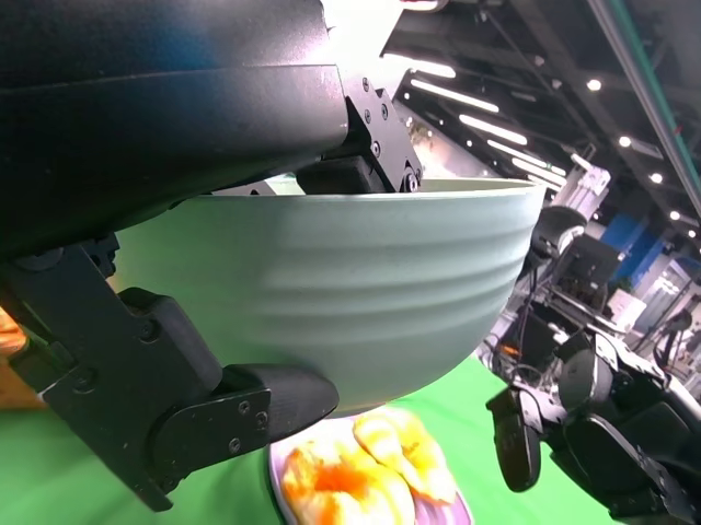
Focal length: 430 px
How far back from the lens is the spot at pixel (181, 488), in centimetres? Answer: ~29.7 cm
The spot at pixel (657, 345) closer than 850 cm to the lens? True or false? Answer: True
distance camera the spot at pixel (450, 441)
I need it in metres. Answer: ~0.532 m
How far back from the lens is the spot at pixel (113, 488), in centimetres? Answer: ~27.4 cm
